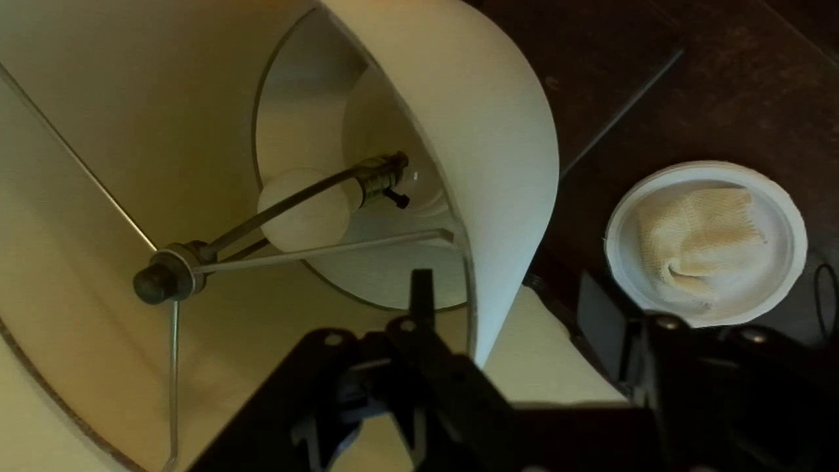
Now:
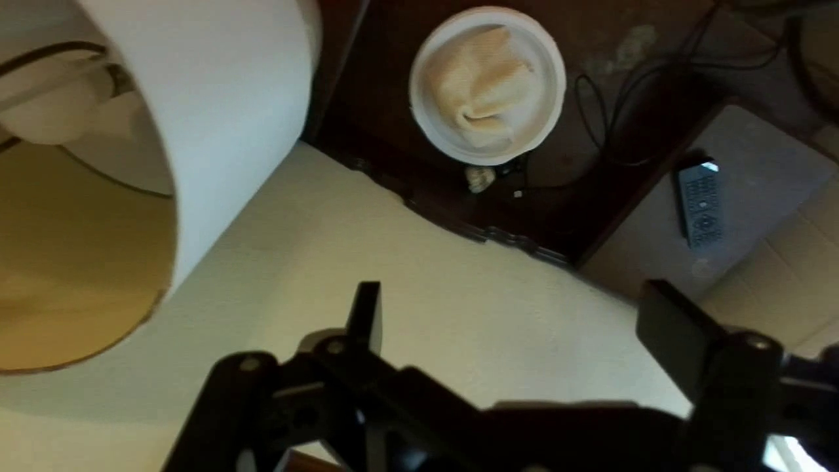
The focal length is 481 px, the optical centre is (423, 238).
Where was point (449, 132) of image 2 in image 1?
[641, 279]
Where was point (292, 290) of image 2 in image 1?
hidden
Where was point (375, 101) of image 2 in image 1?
[565, 220]
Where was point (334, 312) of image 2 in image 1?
hidden
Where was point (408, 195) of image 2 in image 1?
[575, 330]
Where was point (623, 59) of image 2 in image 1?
out of view
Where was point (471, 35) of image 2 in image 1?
[702, 186]
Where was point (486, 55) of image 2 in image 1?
[714, 212]
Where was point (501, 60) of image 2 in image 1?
[731, 222]
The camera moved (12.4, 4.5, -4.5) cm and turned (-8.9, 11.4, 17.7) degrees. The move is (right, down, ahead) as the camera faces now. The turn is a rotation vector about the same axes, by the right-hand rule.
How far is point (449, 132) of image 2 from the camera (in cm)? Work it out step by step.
In image 1: (641, 279)
Lens distortion: small
Without the rotation = (641, 279) rotated by (8.9, -11.4, -17.7) degrees = (527, 155)
Shift in x = 527 - 449 = 78 px
Pixels from centre = 527 - 423 = 104 px
Depth = (focal length · move right - pixels from centre · move ahead) / shift = (481 · 12.4 - 104 · (-4.5)) / 78 = (5964.4 - (-468)) / 78 = 6432.4 / 78 = 82.5 cm
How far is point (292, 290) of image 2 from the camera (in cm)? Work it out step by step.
In image 1: hidden, so can't triangulate
Depth by eye ≈ 59.4 cm
